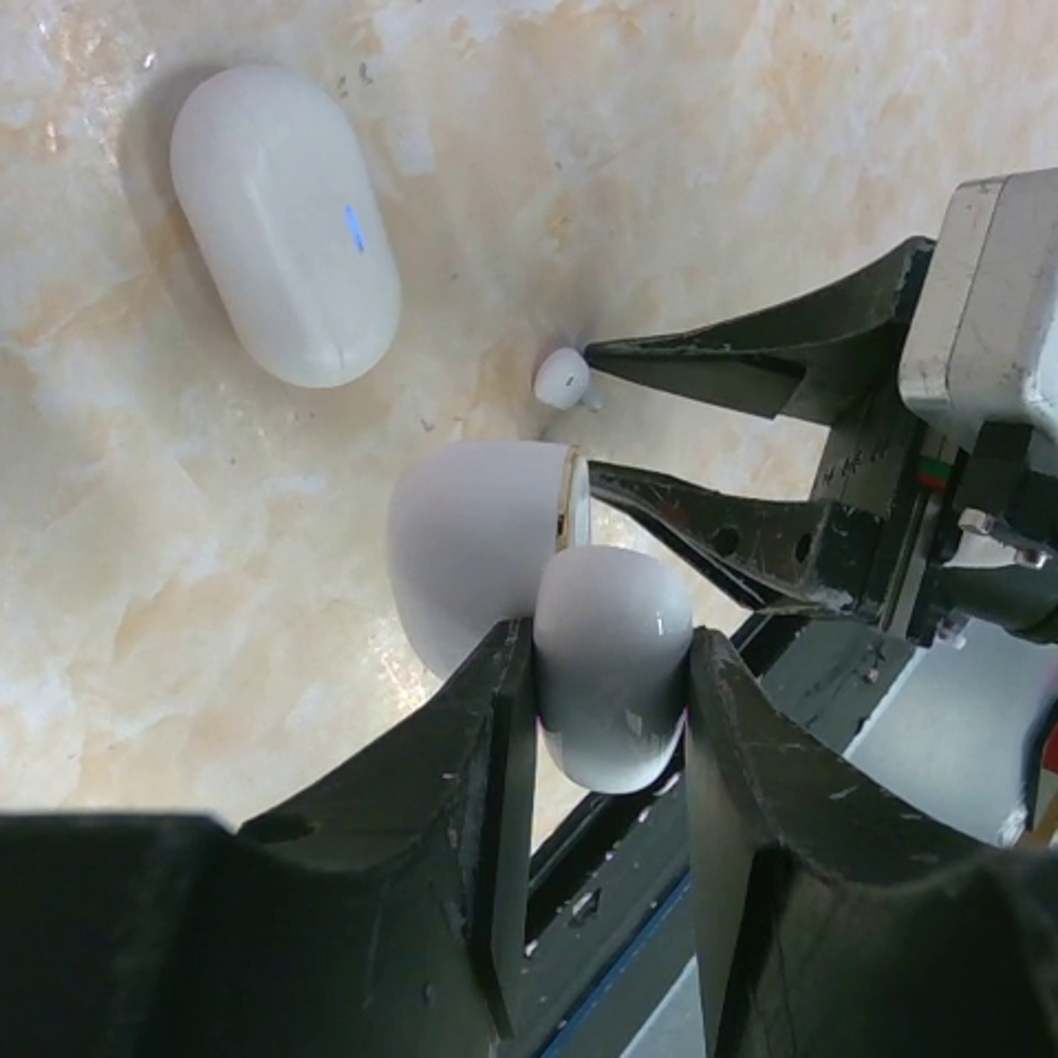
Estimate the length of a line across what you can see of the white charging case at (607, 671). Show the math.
Actual size: about 3.5 cm
Edges: (594, 790), (622, 549)
Size in pixels = sqrt((622 - 594)^2 + (790 - 549)^2) = 243 px
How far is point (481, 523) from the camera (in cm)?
13.9
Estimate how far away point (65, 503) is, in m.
0.197
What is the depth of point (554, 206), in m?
0.275
